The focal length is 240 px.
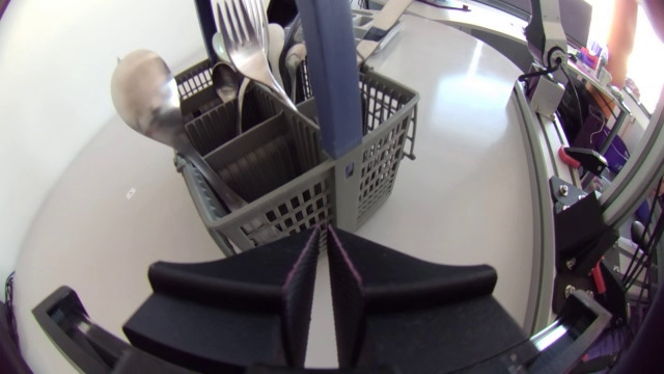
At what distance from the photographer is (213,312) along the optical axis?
0.036 meters

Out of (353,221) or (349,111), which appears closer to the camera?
(349,111)

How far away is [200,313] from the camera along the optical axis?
3.5cm

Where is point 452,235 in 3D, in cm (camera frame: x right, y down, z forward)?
(12.7, 6.4, 19.8)

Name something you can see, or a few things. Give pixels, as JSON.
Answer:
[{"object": "basket wall", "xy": [302, 197]}, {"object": "spoon", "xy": [146, 87]}]

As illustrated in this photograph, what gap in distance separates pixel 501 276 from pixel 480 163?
0.146 meters

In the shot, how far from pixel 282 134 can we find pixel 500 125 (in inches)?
13.31

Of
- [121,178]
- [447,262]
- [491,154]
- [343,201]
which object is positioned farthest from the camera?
[121,178]

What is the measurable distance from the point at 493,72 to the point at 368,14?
40.5 centimetres

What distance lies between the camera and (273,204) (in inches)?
4.77

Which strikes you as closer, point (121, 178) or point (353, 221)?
point (353, 221)

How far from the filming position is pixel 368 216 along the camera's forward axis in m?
0.214

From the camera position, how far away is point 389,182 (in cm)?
20.8

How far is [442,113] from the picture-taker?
31.8cm

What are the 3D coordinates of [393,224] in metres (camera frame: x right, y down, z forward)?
(0.068, 0.053, 0.213)

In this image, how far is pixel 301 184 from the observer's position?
12.6 cm

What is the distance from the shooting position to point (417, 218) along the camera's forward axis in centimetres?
21.5

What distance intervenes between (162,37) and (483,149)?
2.718 feet
